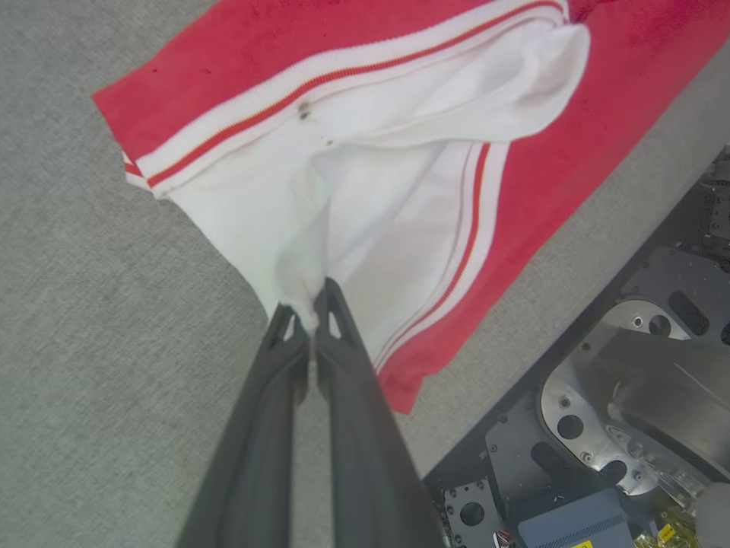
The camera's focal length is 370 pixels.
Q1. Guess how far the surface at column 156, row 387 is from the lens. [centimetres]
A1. 16.7 cm

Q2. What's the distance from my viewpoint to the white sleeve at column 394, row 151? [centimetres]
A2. 16.0 cm

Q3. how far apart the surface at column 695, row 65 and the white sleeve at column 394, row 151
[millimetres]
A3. 176 mm

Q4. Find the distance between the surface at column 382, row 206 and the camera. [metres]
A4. 0.159 m

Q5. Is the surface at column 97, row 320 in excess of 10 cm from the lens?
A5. yes

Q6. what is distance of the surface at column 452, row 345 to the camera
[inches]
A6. 7.5 in

